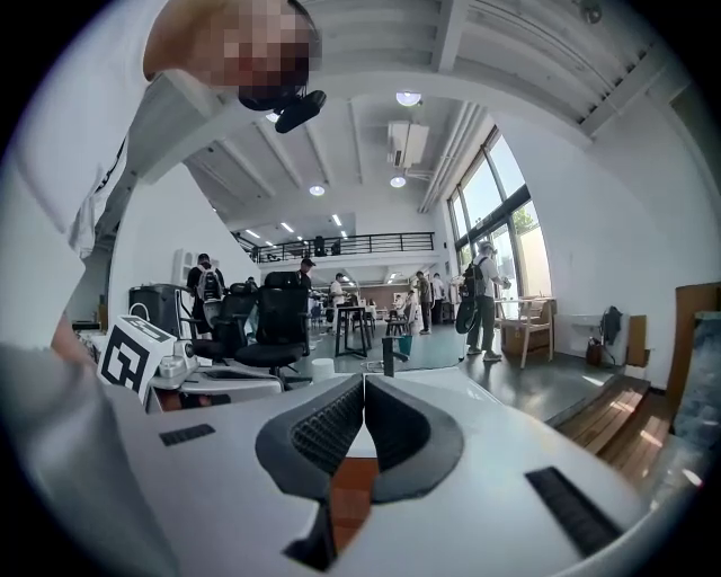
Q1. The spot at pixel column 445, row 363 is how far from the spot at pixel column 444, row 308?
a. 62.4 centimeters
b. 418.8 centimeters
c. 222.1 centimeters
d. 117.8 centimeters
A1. b. 418.8 centimeters

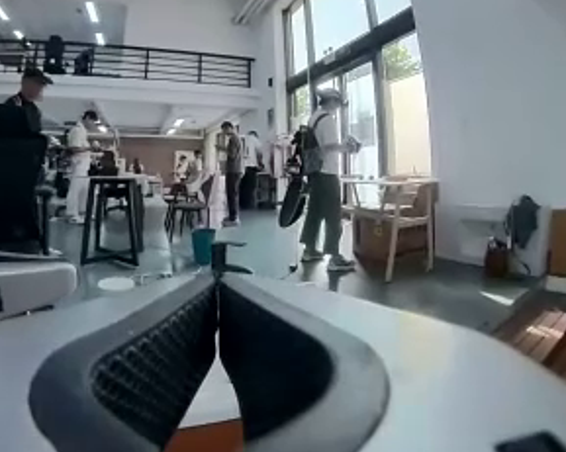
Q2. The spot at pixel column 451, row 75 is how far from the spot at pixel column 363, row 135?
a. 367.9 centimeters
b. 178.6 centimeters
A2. b. 178.6 centimeters

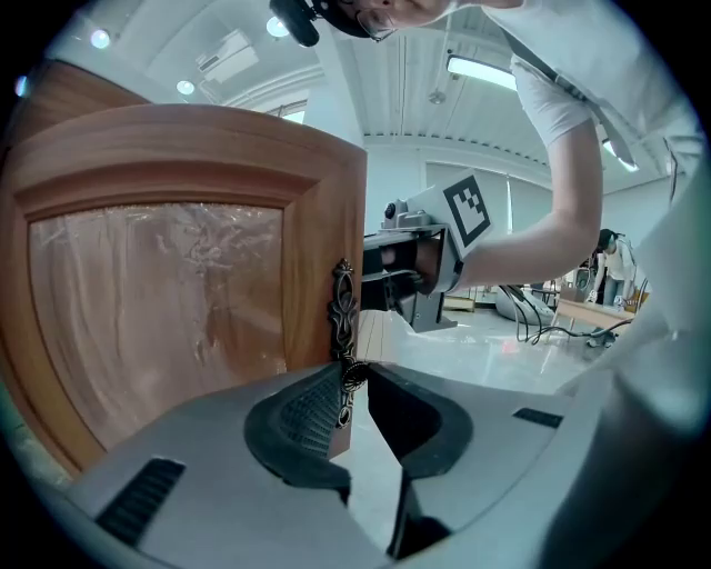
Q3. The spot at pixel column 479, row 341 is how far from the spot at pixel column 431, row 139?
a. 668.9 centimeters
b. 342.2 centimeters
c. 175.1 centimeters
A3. b. 342.2 centimeters

